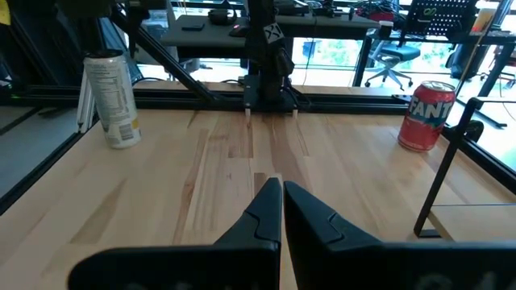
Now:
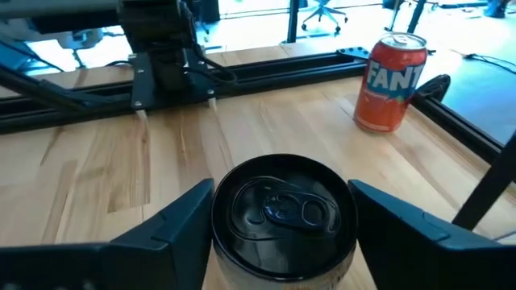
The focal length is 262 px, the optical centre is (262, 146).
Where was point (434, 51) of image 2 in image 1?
[504, 125]
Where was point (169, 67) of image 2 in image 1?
[273, 84]
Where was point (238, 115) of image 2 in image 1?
[311, 124]
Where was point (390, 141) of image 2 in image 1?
[423, 157]
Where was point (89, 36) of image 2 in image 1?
[188, 66]
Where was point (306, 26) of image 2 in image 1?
[370, 84]
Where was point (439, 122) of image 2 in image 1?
[467, 153]
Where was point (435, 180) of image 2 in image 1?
[453, 185]
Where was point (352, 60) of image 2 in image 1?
[404, 103]
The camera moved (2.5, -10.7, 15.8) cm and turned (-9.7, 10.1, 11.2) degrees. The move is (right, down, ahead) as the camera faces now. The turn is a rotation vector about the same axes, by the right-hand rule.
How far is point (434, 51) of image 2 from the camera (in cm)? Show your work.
In image 1: (504, 125)
Lens distortion: small
Corrected for the turn = (504, 125) rotated by (9.7, -10.1, -11.2) degrees = (426, 46)
Parallax in x = 426 − 434 = -8 px, too small to triangulate
Depth ≈ 266.7 cm
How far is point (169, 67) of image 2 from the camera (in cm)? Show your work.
In image 1: (273, 84)
Lens distortion: small
Corrected for the turn = (273, 84) rotated by (9.7, -10.1, -11.2) degrees = (208, 37)
Parallax in x = 208 − 169 = 39 px
Pixels from centre = 208 − 262 = -54 px
Depth = (focal length × move right − pixels from centre × move ahead) / parallax = (262 × 2.5 − (-54) × 15.8) / 39 = (655 − (-853.2)) / 39 = 1508.2 / 39 = 38.7 cm
